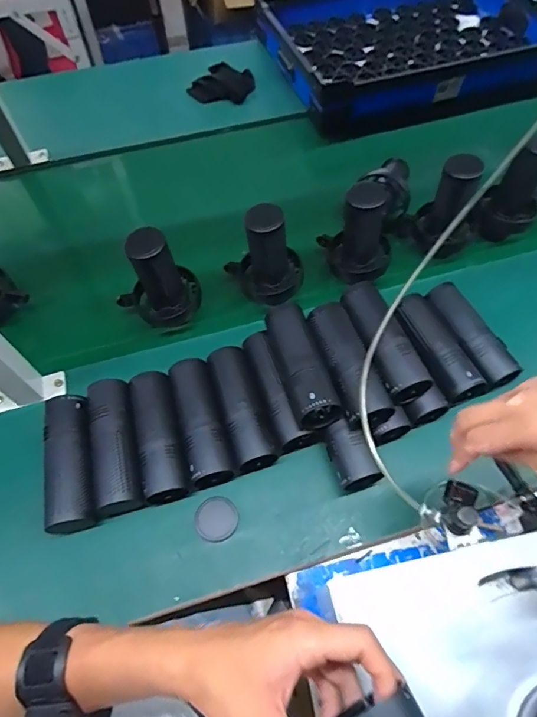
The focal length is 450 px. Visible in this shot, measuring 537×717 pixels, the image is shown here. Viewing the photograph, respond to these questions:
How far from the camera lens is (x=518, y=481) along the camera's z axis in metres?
0.481

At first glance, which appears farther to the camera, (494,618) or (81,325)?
(81,325)

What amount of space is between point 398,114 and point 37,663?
1.088m

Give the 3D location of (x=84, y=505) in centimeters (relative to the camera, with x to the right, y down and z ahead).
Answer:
(-21.3, 17.0, 51.8)

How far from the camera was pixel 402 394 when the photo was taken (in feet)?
1.802

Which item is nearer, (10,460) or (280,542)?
(280,542)

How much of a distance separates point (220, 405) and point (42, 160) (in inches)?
28.94

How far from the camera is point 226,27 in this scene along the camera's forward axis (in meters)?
2.053

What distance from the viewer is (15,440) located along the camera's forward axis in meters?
0.624

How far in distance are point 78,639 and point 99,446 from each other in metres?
0.257

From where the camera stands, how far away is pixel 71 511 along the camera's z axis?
513 mm

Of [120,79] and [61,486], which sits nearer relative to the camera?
[61,486]

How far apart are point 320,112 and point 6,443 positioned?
85.2cm

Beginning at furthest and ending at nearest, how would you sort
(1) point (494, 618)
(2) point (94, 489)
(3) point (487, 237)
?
(3) point (487, 237) → (2) point (94, 489) → (1) point (494, 618)

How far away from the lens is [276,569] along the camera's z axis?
0.521 m

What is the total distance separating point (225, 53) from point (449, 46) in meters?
0.556

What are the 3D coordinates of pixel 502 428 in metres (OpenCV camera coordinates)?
(0.191, 0.057, 0.365)

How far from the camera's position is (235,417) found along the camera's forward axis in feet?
1.854

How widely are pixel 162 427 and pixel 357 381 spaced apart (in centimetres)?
24.8

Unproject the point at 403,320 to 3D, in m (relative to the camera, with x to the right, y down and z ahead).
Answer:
(0.186, -0.051, 0.615)

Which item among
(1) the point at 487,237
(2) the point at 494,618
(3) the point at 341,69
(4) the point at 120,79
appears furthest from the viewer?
(4) the point at 120,79

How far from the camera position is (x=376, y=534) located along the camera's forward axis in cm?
53.4

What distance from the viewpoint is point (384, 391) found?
21.27 inches
